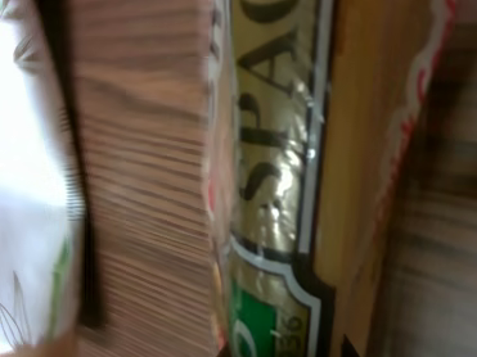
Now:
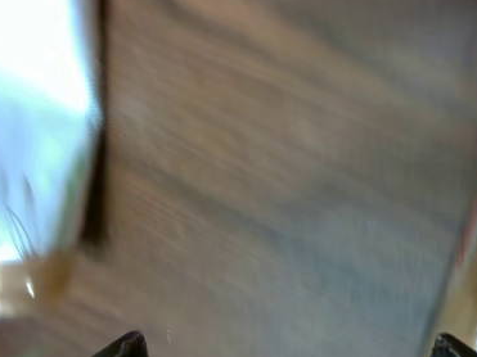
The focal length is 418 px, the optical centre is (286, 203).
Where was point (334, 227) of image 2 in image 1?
hidden
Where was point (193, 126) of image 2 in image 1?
[163, 199]
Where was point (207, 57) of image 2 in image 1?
[163, 135]
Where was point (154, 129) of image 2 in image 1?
[131, 208]
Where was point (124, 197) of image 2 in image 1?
[116, 278]
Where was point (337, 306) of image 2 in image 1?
hidden
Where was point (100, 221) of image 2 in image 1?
[100, 306]
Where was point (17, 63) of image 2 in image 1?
out of view
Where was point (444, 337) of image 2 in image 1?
on the gripper
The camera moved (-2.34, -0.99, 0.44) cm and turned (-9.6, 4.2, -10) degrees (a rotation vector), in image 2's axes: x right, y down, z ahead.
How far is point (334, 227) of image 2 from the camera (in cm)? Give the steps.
Match in image 1: hidden, so can't triangulate
Depth by eye ≈ 14.6 cm
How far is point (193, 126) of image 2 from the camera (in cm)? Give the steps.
Match in image 1: (163, 199)
Lens distortion: small
Corrected for the turn = (163, 199) rotated by (9.6, -4.2, 10) degrees = (135, 102)
Parallax in x = 135 - 193 = -58 px
Pixels from centre = 135 - 286 = -151 px
Depth = (focal length · move right - pixels from centre · move ahead) / parallax = (418 · (-2.34) - (-151) · 0.44) / (-58) = (-978.12 - (-66.44)) / (-58) = -911.68 / (-58) = 15.7 cm
